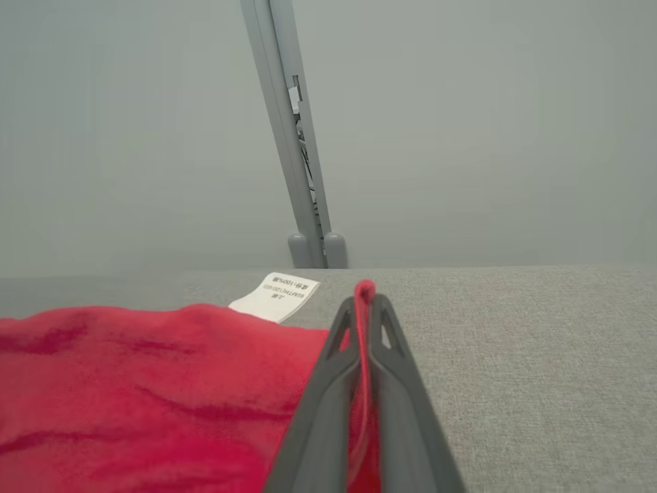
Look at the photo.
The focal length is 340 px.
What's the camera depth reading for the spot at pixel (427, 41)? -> approx. 45.2 cm
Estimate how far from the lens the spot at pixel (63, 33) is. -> approx. 55.5 cm
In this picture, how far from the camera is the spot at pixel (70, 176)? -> approx. 69.5 cm
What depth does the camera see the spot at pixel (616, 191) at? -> approx. 47.6 cm
